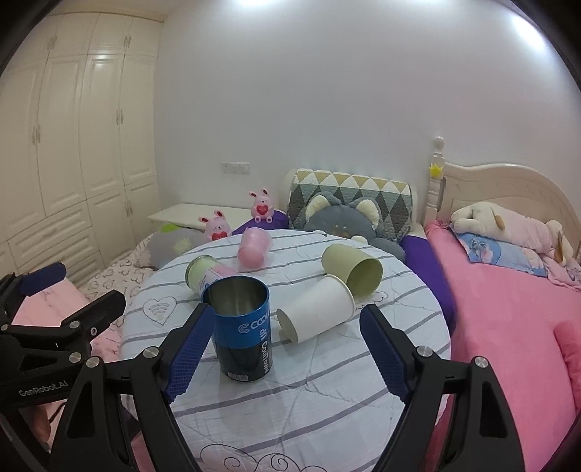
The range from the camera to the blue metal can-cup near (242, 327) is 181 mm.
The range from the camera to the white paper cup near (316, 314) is 262 mm.
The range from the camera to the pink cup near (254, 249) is 422 mm.
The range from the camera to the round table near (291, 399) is 198 mm.
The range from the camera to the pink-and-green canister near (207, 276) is 307 mm.
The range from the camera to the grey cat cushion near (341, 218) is 986 mm.
